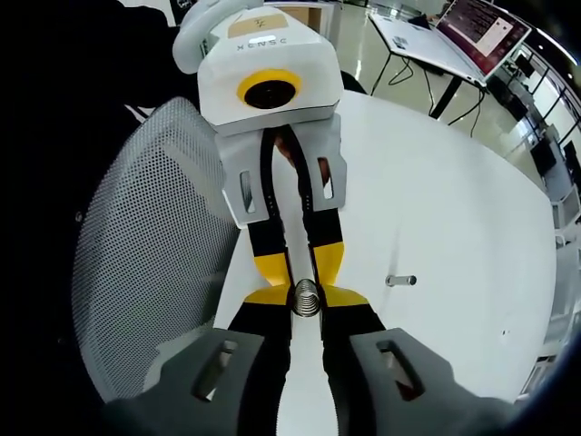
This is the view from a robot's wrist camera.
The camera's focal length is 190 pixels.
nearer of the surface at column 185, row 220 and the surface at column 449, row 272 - the surface at column 185, row 220
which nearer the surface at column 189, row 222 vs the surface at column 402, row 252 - the surface at column 189, row 222
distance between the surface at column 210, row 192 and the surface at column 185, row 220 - 48 mm
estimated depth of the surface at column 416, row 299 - 217 mm
